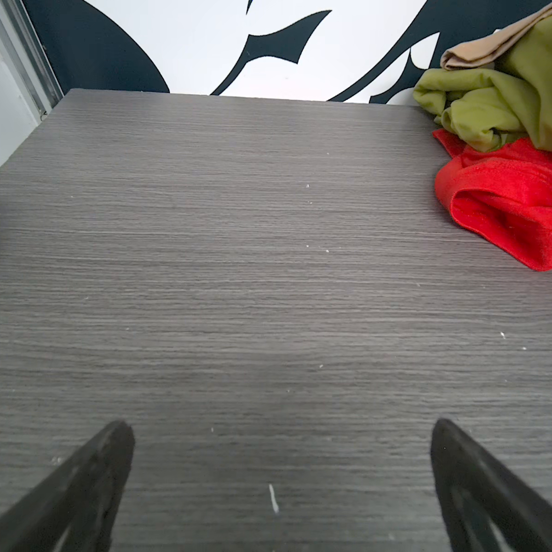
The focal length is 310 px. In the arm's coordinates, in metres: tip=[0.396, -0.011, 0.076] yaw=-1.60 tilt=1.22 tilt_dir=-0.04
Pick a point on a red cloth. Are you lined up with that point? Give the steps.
Red cloth: pixel (541, 210)
Spot straight below the gripper: (268, 485)
Error right in the picture ~ 0.193 m
Error up in the picture ~ 0.149 m
Picture right, in the arm's axes = (cos(yaw), sin(yaw)) = (cos(-1.60), sin(-1.60)) = (-0.029, -1.000)
Picture up, in the arm's axes = (-sin(yaw), cos(yaw)) = (1.000, -0.029)
Move = error right * picture right + error up * picture up = 0.193 * (-0.029, -1.000) + 0.149 * (1.000, -0.029) = (0.143, -0.197) m
Goal = tip + move = (0.396, -0.011) + (0.143, -0.197) = (0.539, -0.208) m
Length of the move = sqrt(0.143**2 + (-0.197)**2) = 0.243 m
Lined up (within 0.02 m)? 0.243 >= 0.02, so no
